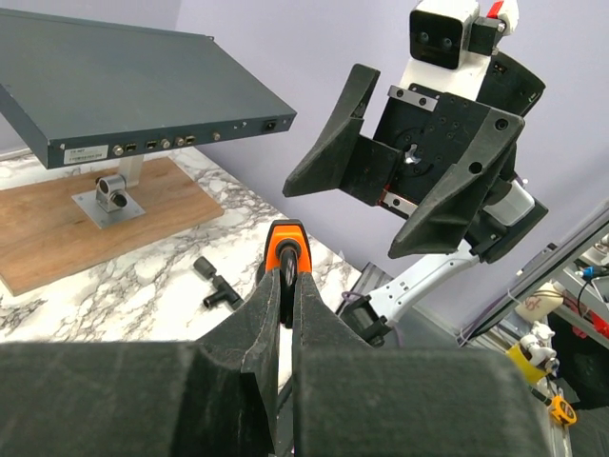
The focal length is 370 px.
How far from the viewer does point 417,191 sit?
29.7 cm

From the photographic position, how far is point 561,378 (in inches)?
58.01

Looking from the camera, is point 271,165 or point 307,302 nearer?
point 307,302

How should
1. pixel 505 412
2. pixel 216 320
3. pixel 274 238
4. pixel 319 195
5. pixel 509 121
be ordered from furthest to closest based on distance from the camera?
pixel 319 195 > pixel 216 320 > pixel 509 121 > pixel 274 238 > pixel 505 412

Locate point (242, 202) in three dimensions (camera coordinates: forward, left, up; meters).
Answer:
(0.965, 0.168, 0.079)

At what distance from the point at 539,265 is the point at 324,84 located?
61.0 cm

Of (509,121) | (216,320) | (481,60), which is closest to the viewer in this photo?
(509,121)

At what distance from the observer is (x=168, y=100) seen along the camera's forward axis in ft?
1.80

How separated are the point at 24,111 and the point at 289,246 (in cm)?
41.1

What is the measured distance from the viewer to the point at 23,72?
448mm

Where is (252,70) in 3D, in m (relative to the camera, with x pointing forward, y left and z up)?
(0.912, 0.134, 0.398)

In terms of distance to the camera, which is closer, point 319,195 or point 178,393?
point 178,393

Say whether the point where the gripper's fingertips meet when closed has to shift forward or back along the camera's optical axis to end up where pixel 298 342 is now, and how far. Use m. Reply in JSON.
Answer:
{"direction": "back", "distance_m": 0.069}

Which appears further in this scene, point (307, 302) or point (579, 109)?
point (579, 109)

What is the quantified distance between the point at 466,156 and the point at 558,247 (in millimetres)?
662

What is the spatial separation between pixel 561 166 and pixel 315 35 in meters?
0.57

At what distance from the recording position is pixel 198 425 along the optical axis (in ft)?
0.11

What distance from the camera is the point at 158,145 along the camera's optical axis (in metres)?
0.51

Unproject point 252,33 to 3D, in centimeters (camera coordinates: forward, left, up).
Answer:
(87.2, 12.8, 46.9)

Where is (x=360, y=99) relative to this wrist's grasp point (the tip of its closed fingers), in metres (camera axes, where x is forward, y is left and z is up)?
(0.131, -0.046, 0.119)

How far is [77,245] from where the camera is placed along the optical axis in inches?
25.86

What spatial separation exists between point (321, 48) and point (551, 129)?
0.49 meters

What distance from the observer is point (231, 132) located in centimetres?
61.0

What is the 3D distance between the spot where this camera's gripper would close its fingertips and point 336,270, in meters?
0.79

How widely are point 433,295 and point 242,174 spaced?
608mm

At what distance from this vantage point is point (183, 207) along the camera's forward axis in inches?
33.13

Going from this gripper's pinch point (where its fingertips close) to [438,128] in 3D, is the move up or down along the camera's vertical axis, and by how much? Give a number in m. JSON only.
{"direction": "up", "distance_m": 0.096}
